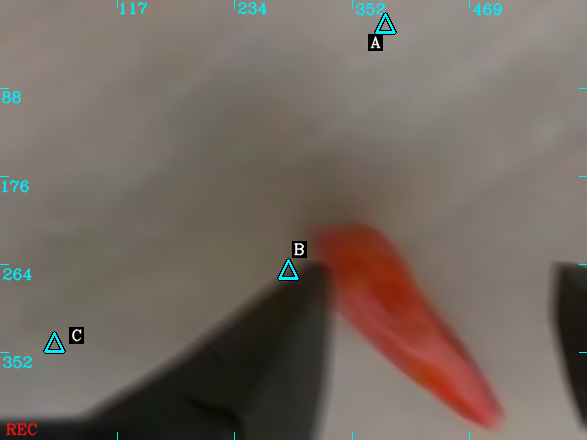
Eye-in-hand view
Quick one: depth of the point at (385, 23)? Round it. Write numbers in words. Five inches
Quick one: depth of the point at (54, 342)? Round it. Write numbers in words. Five inches
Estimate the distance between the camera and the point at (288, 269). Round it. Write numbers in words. Five inches
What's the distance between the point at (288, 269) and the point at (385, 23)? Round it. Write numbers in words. Two inches
